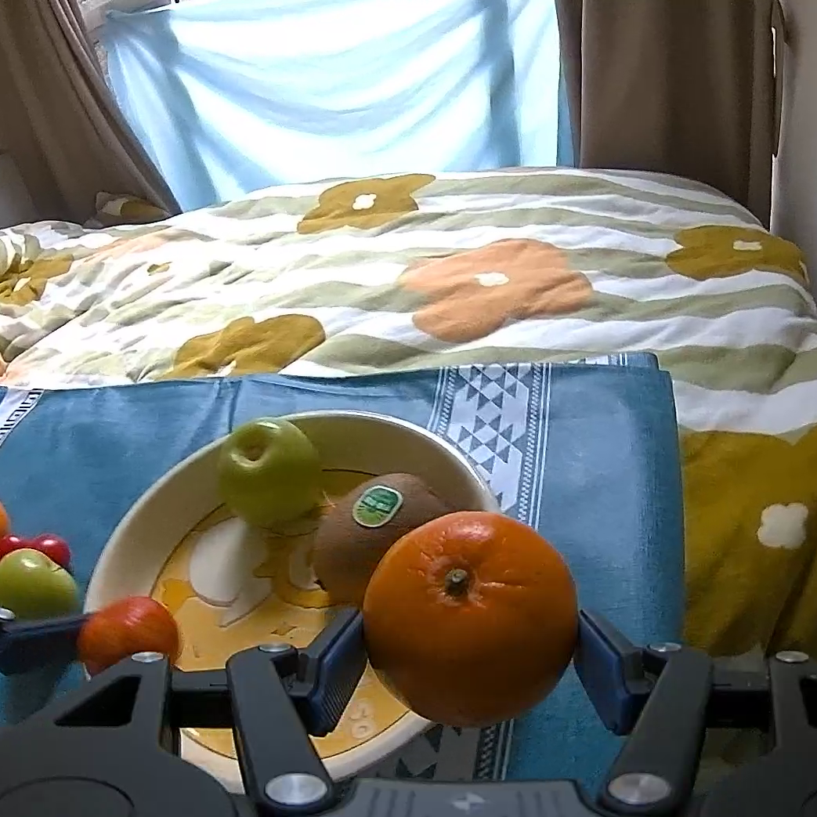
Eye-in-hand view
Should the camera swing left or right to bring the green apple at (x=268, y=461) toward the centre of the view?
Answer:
left
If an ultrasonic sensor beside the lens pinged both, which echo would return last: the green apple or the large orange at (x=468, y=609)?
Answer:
the green apple
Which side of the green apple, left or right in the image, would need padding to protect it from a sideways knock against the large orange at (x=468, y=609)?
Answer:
right
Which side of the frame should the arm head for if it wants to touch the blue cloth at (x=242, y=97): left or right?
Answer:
left
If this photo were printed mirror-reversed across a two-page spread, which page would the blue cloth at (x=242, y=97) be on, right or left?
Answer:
right
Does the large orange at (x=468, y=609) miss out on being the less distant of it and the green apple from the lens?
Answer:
no
